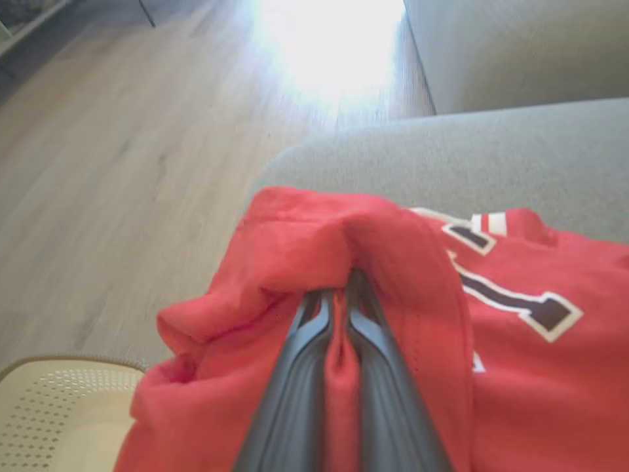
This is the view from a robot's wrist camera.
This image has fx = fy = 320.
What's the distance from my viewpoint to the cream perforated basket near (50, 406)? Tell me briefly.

21in from the camera.

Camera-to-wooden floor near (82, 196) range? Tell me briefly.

Estimated at 37in.

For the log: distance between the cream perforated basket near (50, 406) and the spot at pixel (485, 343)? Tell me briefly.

27in

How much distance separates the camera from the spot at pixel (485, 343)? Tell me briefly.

Roughly 4in from the viewpoint.

